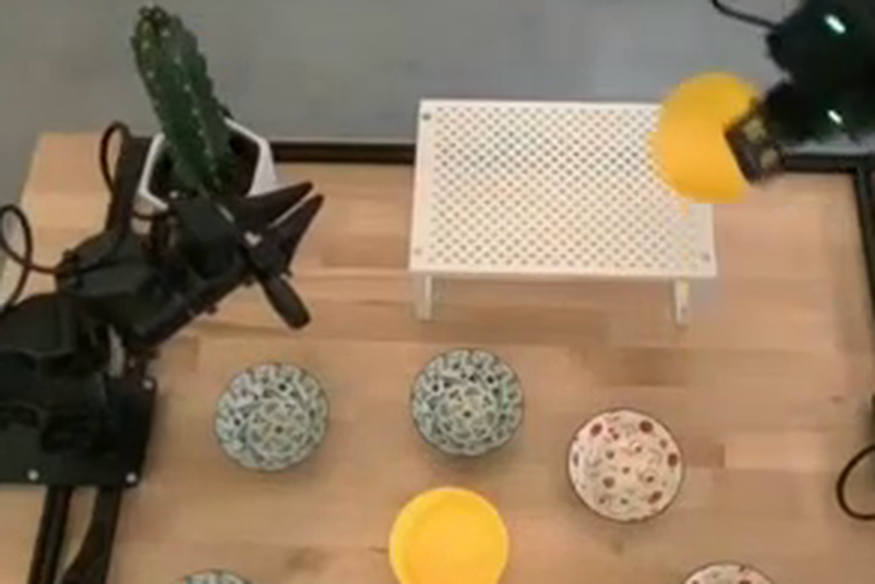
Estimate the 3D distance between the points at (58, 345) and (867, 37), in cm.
68.7
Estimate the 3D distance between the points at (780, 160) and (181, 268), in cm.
52.1
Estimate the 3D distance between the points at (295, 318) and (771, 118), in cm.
43.9
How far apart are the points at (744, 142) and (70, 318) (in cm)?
59.0
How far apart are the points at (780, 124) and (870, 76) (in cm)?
9.0
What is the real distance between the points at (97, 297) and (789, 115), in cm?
58.8
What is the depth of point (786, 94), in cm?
82.6
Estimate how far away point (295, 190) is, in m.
0.88
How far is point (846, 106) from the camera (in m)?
0.75
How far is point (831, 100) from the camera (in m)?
0.76
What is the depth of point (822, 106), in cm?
77.5
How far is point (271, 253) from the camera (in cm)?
84.6
